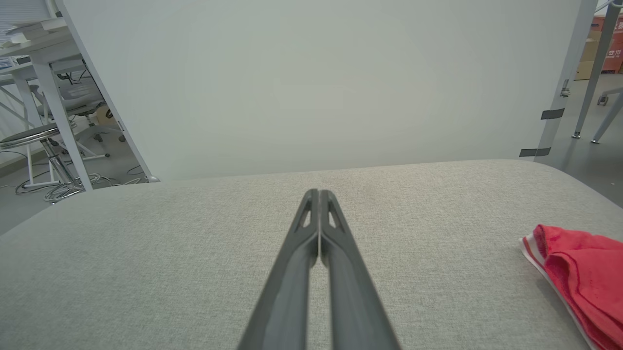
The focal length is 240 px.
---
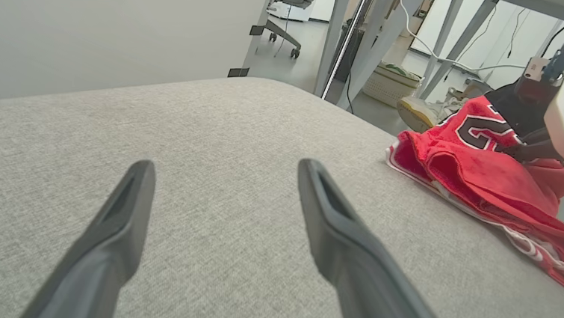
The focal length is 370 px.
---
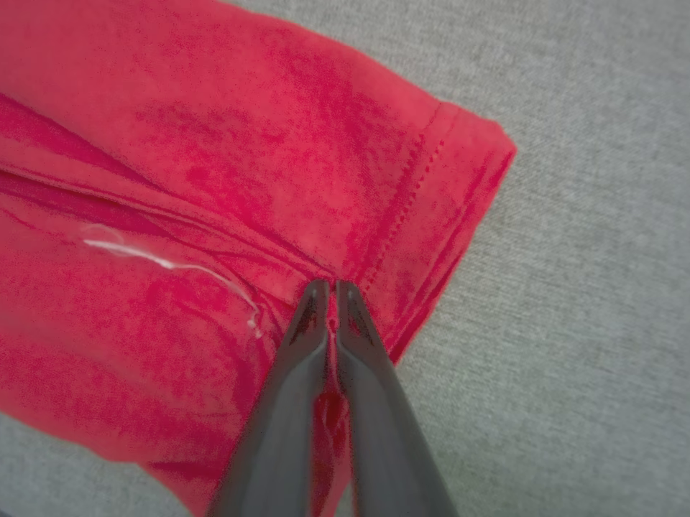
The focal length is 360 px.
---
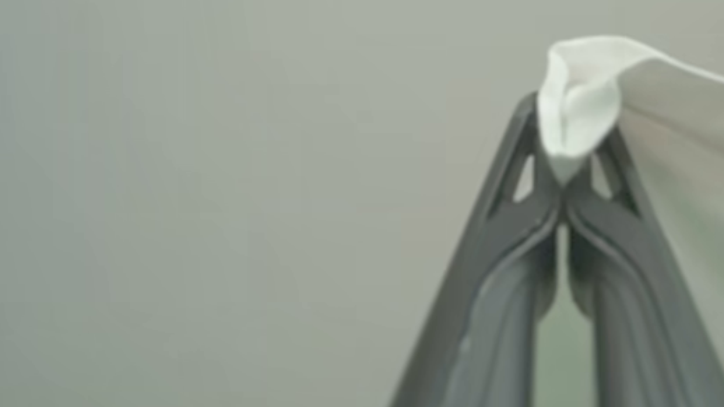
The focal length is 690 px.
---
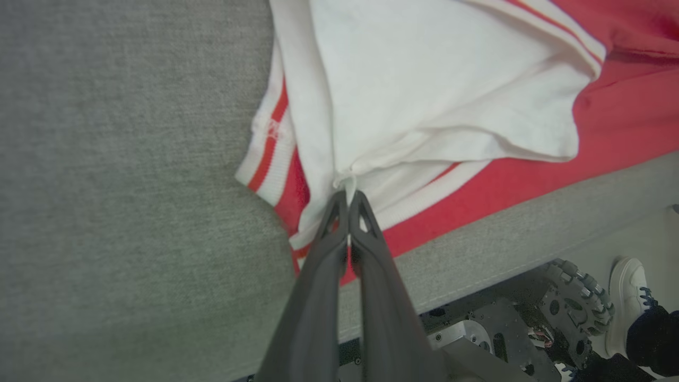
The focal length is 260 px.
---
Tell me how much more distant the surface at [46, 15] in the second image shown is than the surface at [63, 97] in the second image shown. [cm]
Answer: Around 13.7cm
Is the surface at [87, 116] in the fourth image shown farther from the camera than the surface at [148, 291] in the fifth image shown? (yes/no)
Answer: Yes
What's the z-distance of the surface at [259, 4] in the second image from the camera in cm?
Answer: Around 71.2cm
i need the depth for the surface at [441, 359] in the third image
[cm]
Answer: Around 10.6cm
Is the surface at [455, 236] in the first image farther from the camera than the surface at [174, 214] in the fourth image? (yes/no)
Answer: No
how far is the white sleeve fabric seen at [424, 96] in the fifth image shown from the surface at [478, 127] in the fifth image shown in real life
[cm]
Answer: Around 2.7cm
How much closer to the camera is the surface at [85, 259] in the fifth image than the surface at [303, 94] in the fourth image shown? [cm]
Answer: 56.0cm
